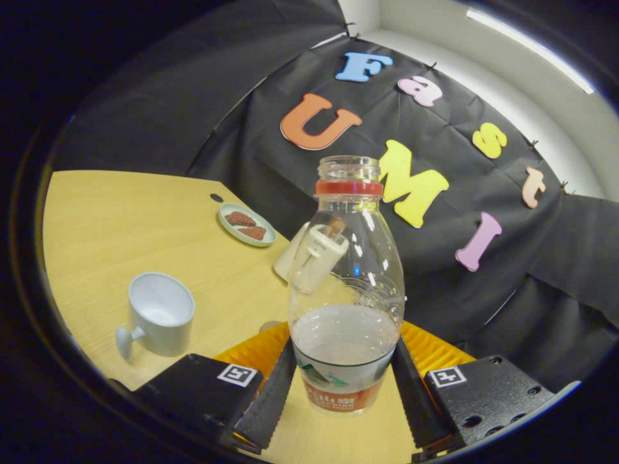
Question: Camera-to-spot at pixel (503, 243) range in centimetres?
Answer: Roughly 70.5 centimetres.

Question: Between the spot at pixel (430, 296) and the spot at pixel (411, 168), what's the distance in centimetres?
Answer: roughly 65.5 centimetres

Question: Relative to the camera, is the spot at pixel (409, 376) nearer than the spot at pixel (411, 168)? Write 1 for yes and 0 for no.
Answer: 1

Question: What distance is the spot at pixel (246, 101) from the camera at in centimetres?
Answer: Maybe 84.4 centimetres.

